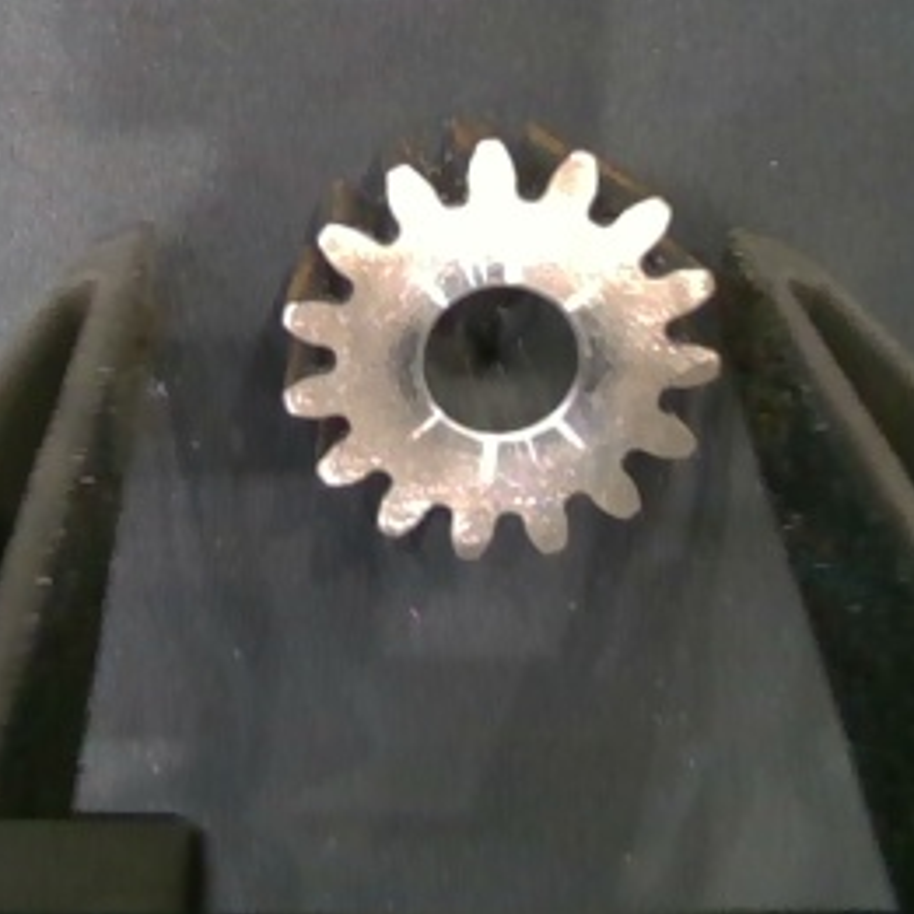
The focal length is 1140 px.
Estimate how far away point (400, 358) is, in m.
0.113
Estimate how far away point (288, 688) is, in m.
0.148
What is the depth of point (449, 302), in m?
0.112
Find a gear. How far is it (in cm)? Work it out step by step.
Location: (509, 250)
Endpoints: (323, 348), (705, 348)
Size in pixels = 705 - 323 = 382 px
True size ≈ 3.7 cm
Depth = focal length · true size / size in pixels = 1140 · 3.7 / 382 = 11.0 cm
